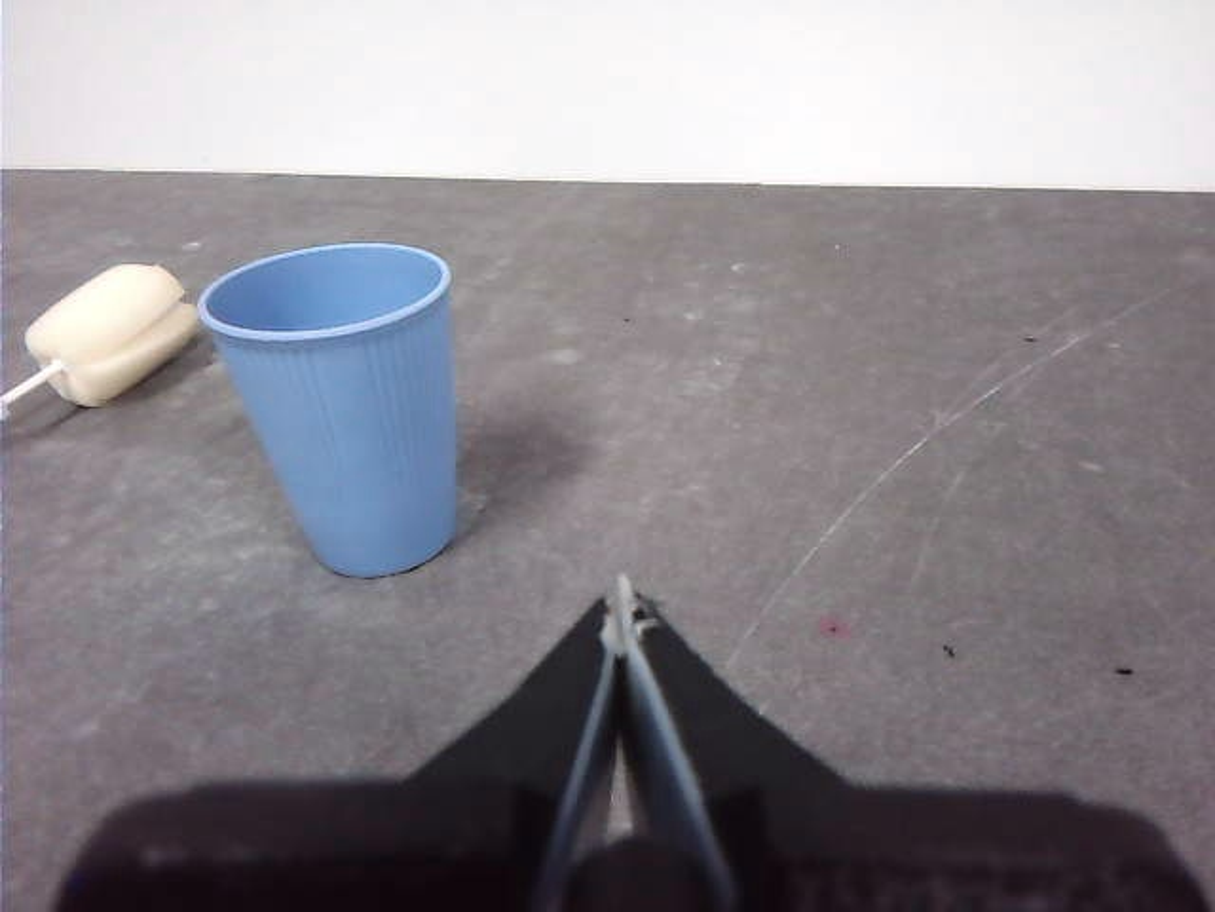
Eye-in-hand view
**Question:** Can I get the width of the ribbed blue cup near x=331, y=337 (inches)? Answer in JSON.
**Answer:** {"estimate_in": 2.6}

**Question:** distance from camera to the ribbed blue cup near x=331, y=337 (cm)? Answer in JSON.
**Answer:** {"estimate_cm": 24.7}

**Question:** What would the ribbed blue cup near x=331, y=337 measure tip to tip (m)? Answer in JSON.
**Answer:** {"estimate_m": 0.119}

